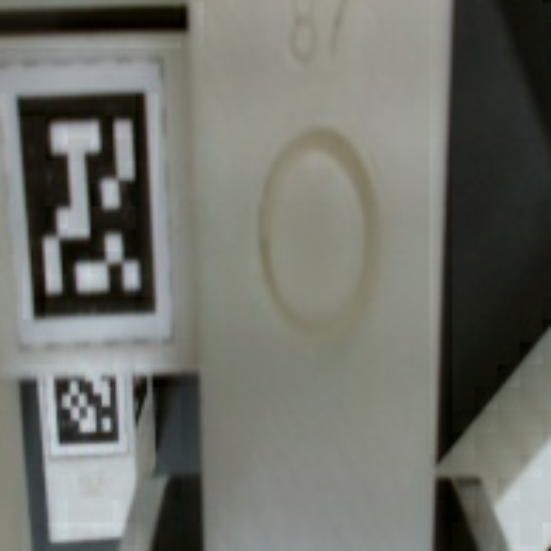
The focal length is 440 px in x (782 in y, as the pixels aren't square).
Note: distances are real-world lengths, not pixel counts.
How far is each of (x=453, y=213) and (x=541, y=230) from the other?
1.35 inches

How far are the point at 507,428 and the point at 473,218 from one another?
0.153 ft

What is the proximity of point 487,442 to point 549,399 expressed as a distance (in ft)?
0.08

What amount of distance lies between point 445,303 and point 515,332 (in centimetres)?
2.9

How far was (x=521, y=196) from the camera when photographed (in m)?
0.17

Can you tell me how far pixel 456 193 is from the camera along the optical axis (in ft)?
0.55

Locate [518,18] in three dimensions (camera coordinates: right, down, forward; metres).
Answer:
(0.087, -0.052, 0.160)

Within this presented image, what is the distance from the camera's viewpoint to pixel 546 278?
17.4cm

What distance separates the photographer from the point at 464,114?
164 mm

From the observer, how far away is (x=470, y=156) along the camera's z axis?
0.17m

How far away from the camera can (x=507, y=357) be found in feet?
0.59

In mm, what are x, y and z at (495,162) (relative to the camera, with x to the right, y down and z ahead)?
(82, -24, 167)

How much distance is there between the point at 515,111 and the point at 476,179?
0.063 ft

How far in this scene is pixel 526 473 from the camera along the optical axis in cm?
15.7

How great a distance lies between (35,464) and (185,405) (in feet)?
0.21

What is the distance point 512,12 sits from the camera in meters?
0.16

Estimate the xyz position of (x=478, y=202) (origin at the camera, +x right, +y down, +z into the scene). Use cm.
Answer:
(7.7, -1.6, 16.9)

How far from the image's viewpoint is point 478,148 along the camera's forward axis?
0.17 meters
